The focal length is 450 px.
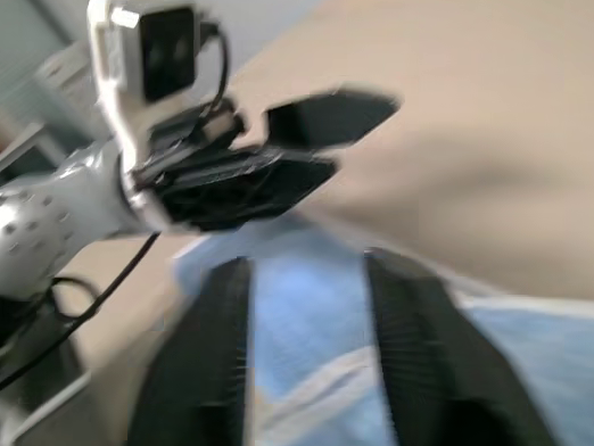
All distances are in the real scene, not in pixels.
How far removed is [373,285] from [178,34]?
176mm

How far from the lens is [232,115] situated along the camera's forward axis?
0.752ft

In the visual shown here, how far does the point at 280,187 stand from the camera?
168mm

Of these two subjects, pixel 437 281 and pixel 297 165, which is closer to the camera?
pixel 437 281

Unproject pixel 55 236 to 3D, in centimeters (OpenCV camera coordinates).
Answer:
(-14.3, 0.8, 25.6)

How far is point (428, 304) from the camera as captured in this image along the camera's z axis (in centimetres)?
7.4

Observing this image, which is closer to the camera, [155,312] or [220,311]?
[220,311]

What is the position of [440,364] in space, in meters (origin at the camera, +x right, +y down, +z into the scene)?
(0.021, 0.020, 0.065)

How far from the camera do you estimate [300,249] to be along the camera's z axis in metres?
0.304

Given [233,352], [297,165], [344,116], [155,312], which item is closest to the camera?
[233,352]

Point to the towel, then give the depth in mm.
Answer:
(307,330), 254 mm

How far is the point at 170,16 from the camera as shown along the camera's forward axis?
0.208m

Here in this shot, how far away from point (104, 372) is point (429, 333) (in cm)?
32.2

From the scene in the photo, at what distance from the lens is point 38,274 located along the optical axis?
258 mm

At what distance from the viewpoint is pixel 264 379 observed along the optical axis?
25.1 cm

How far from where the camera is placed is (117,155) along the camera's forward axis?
9.95 inches
